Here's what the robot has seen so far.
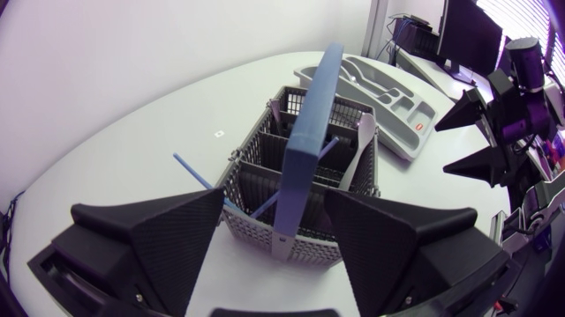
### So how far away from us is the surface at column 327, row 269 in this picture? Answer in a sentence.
The z-distance from the camera to the surface at column 327, row 269 is 221mm.

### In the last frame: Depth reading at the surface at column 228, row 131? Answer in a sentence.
The camera is separated from the surface at column 228, row 131 by 407mm.

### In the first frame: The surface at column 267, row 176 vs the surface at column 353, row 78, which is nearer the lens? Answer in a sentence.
The nearer to the camera, of the surface at column 267, row 176 and the surface at column 353, row 78, is the surface at column 267, row 176.

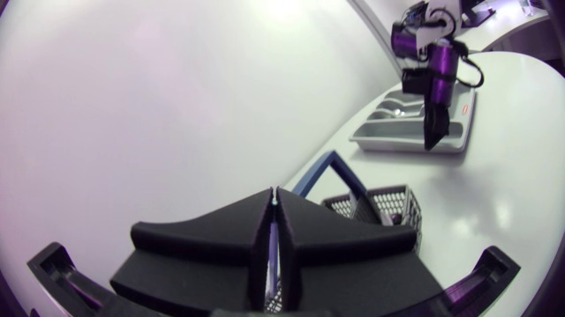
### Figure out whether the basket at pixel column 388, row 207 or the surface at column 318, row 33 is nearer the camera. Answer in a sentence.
Between the surface at column 318, row 33 and the basket at pixel column 388, row 207, the lens is nearest to the basket at pixel column 388, row 207.

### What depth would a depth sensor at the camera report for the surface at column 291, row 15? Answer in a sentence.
From where the picture was taken, the surface at column 291, row 15 is about 818mm away.

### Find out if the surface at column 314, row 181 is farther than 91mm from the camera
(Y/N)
Y

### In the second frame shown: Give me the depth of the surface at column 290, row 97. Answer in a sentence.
From the lens, the surface at column 290, row 97 is about 797mm away.

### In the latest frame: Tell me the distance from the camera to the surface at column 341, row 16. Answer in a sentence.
The camera is separated from the surface at column 341, row 16 by 924mm.

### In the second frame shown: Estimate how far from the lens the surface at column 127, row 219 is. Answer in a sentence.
Looking through the camera, the surface at column 127, row 219 is about 551mm away.

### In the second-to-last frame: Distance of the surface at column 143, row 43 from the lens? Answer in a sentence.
The surface at column 143, row 43 lies at roughly 397mm from the camera.

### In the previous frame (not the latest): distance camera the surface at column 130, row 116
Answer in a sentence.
The surface at column 130, row 116 lies at roughly 448mm from the camera.

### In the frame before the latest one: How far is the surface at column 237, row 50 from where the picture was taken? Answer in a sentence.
Seen from the camera, the surface at column 237, row 50 lies at a depth of 622mm.

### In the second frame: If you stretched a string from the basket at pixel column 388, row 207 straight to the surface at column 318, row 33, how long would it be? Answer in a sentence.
The distance separating the basket at pixel column 388, row 207 and the surface at column 318, row 33 is roughly 894mm.

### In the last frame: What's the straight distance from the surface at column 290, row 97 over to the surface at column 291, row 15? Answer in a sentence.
The direct distance between the surface at column 290, row 97 and the surface at column 291, row 15 works out to 430mm.

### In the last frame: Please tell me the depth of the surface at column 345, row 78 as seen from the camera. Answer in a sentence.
The estimated depth of the surface at column 345, row 78 from the camera is 911mm.

